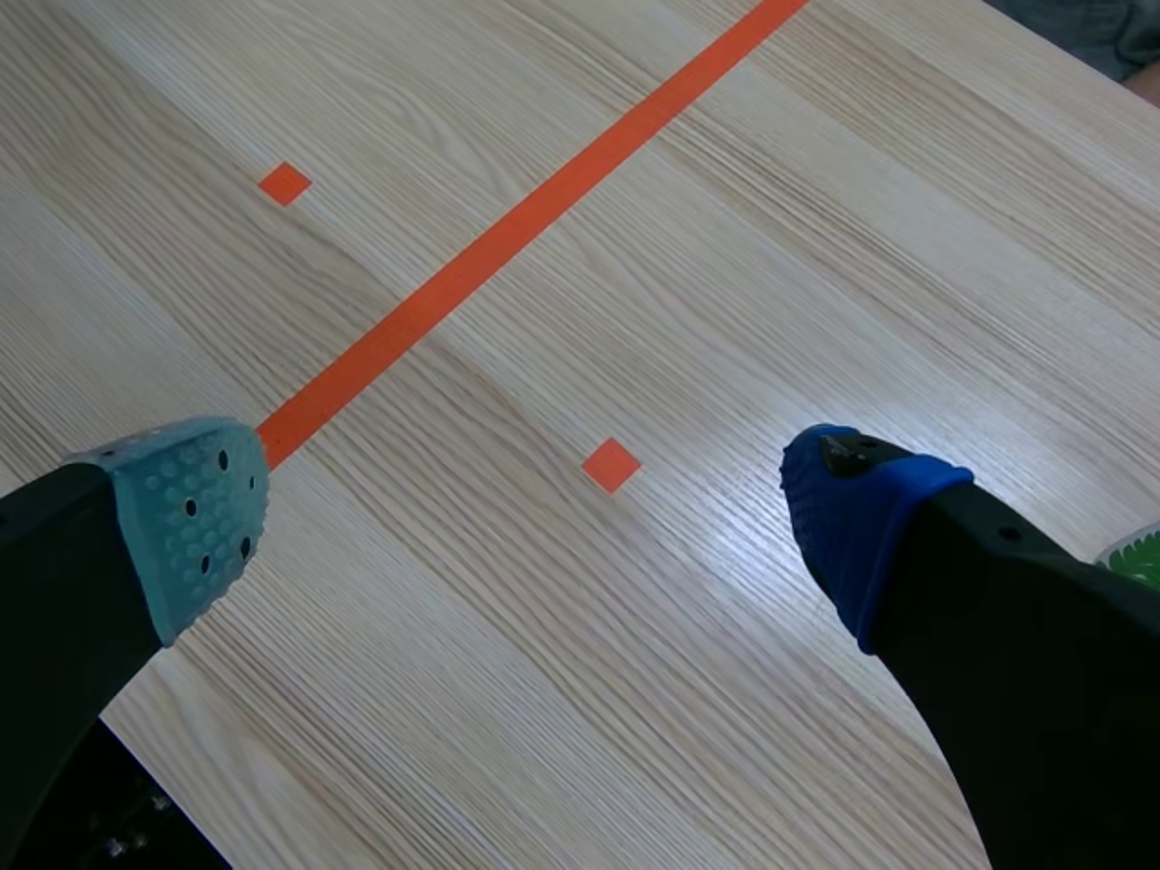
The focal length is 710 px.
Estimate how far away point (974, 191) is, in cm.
38.9
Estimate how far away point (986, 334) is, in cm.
35.8
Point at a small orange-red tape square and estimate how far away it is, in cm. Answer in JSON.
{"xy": [609, 466], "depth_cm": 31.7}
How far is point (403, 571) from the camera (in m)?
0.294
